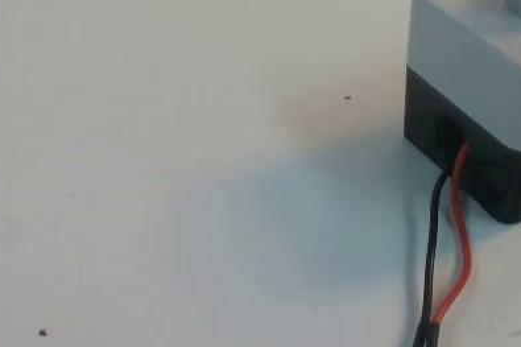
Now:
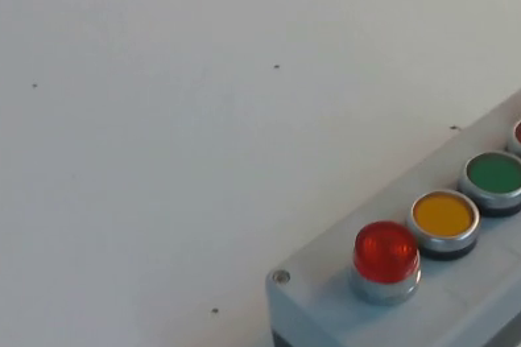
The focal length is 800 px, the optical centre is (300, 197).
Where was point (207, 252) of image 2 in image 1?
[345, 51]
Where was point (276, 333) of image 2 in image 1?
[410, 71]
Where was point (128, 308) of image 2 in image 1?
[257, 82]
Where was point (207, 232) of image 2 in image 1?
[348, 37]
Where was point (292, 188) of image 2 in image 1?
hidden
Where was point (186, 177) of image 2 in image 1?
out of view
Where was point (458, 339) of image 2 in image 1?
out of view
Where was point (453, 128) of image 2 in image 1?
out of view
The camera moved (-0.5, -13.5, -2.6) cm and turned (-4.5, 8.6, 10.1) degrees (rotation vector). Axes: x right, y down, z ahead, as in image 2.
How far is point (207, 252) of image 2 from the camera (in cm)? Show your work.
In image 1: (345, 51)
Lens distortion: small
Without the rotation = (345, 51) rotated by (4.5, -8.6, -10.1) degrees = (192, -11)
Parallax in y = -11 - 252 = -263 px
Pixels from centre = -11 - 197 = -208 px
Depth = (focal length * move down - pixels from centre * move ahead) / parallax = (800 * (-13.5) - (-208) * (-2.6)) / (-263) = (-10800 - 540.8) / (-263) = -11340.8 / (-263) = 43.1 cm
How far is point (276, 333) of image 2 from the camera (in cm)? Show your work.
In image 1: (410, 71)
Lens distortion: small
Without the rotation = (410, 71) rotated by (4.5, -8.6, -10.1) degrees = (261, 0)
Parallax in y = 0 - 333 = -333 px
Pixels from centre = 0 - 197 = -197 px
Depth = (focal length * move down - pixels from centre * move ahead) / parallax = (800 * (-13.5) - (-197) * (-2.6)) / (-333) = (-10800 - 512.2) / (-333) = -11312.2 / (-333) = 34.0 cm
